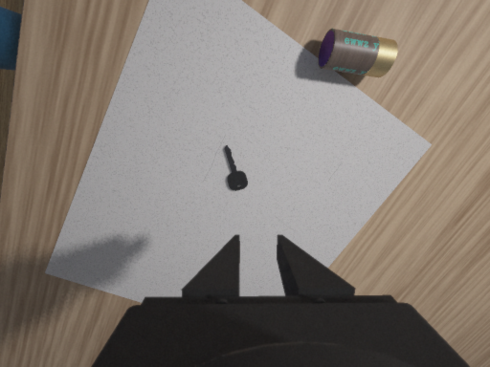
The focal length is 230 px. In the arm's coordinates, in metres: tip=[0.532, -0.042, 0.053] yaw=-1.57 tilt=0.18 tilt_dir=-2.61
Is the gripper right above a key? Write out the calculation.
Key: at (234, 175)
Where the gripper would land: (239, 170)
Offset right in the picture ≈ -0.005 m
Offset up in the picture ≈ -0.005 m
Picture right, in the arm's axes = (cos(yaw), sin(yaw)) = (cos(-1.57), sin(-1.57)) = (0.001, -1.000)
Picture up, in the arm's axes = (-sin(yaw), cos(yaw)) = (1.000, 0.001)
Move = offset right * picture right + offset up * picture up = -0.005 * (0.001, -1.000) + (-0.005) * (1.000, 0.001) = (-0.005, 0.005) m
Target = tip + move = (0.532, -0.042) + (-0.005, 0.005) = (0.527, -0.037) m
Length of the move = sqrt((-0.005)^2 + 0.005^2) = 0.007 m
Lined up (within 0.02 m)? 0.007 < 0.02, so yes
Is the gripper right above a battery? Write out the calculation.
Battery: at (357, 53)
Where the gripper would land: (239, 170)
Offset right in the picture ≈ 0.103 m
Offset up in the picture ≈ 0.116 m
Picture right, in the arm's axes = (cos(yaw), sin(yaw)) = (cos(-1.57), sin(-1.57)) = (0.001, -1.000)
Picture up, in the arm's axes = (-sin(yaw), cos(yaw)) = (1.000, 0.001)
Move = offset right * picture right + offset up * picture up = 0.103 * (0.001, -1.000) + 0.116 * (1.000, 0.001) = (0.116, -0.103) m
Target = tip + move = (0.532, -0.042) + (0.116, -0.103) = (0.648, -0.145) m
Length of the move = sqrt(0.116^2 + (-0.103)^2) = 0.155 m
Lined up (within 0.02 m)? 0.155 >= 0.02, so no
